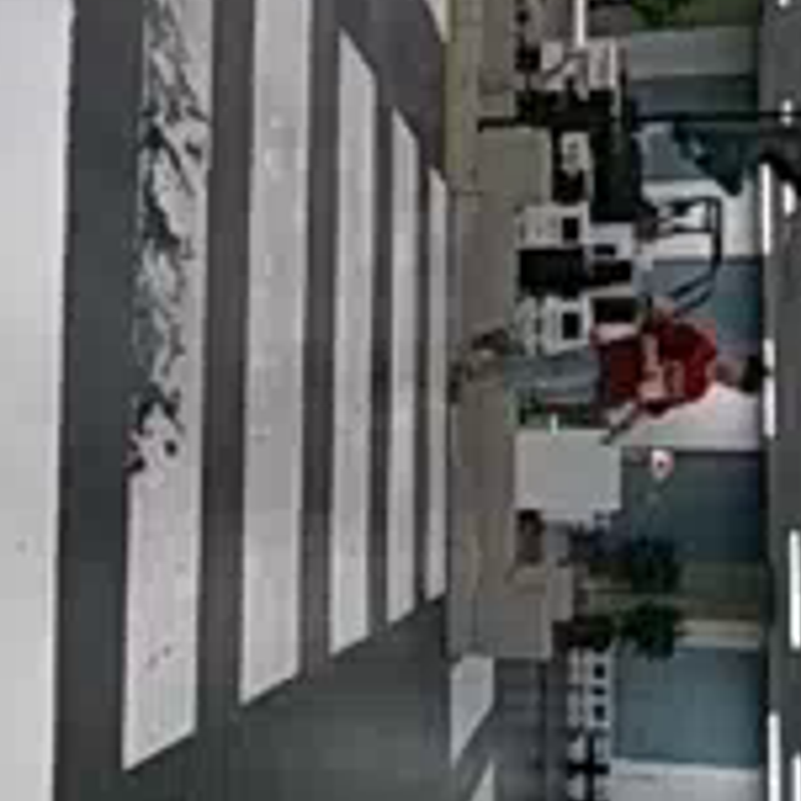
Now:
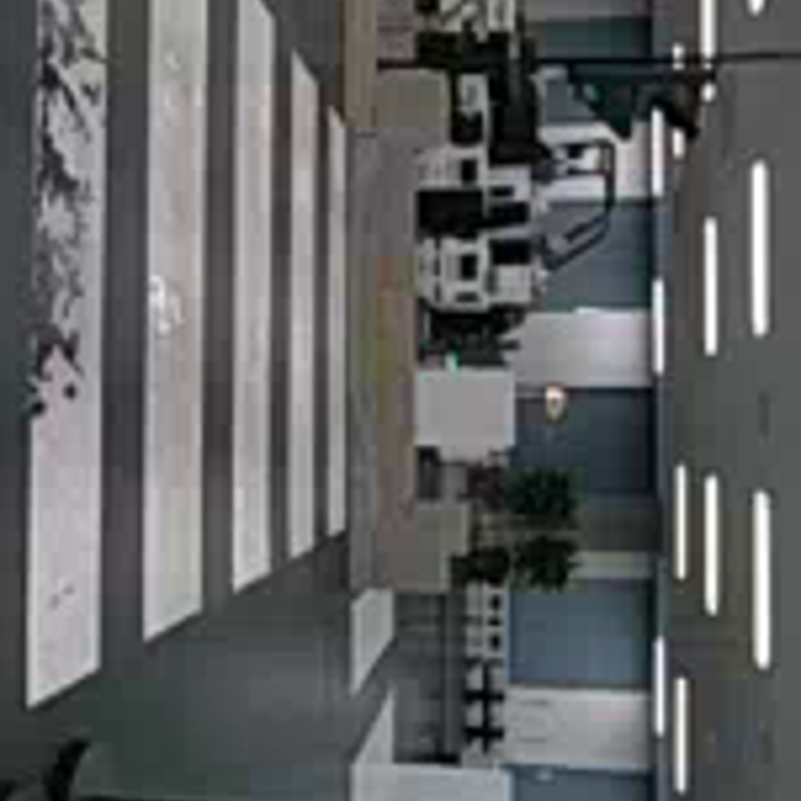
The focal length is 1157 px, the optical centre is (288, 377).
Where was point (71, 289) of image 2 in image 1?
[172, 346]
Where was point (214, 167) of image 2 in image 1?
[315, 225]
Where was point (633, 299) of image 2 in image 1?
[742, 360]
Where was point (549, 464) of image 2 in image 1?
[653, 529]
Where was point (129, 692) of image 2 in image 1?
[226, 758]
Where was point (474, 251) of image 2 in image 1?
[577, 311]
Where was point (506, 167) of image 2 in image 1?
[609, 225]
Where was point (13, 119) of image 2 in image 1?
[117, 179]
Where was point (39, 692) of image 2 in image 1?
[135, 756]
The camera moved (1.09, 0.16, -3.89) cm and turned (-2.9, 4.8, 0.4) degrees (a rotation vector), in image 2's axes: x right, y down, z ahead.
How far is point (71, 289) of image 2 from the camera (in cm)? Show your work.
Same point in image 1: (172, 346)
Lens distortion: small
With the camera's turn undone = (172, 346) rotated by (2.9, -4.8, -0.4) degrees = (72, 288)
Disparity in x = 72 - 71 = 1 px, too small to triangulate
Depth by eye: about 268.5 cm
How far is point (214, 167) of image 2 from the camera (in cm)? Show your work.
Same point in image 1: (315, 225)
Lens distortion: small
With the camera's turn undone = (315, 225) rotated by (2.9, -4.8, -0.4) degrees = (217, 165)
Disparity in x = 217 - 214 = 3 px, too small to triangulate
Depth by eye: about 382.2 cm
